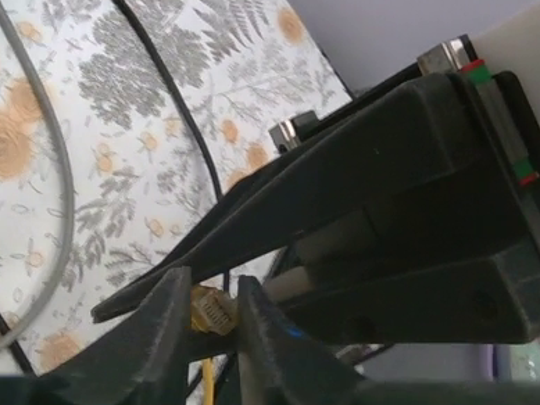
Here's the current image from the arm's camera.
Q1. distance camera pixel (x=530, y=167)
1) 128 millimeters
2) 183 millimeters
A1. 1

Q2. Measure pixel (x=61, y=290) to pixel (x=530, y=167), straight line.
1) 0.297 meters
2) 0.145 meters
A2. 1

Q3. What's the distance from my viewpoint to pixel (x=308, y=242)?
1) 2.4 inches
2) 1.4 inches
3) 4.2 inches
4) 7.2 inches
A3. 4

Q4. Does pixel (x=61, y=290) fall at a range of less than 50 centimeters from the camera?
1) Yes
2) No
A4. 1

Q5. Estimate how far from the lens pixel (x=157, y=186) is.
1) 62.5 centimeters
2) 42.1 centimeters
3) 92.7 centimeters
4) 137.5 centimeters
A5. 2

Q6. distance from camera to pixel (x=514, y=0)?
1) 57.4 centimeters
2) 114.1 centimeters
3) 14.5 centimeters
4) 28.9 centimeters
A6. 1

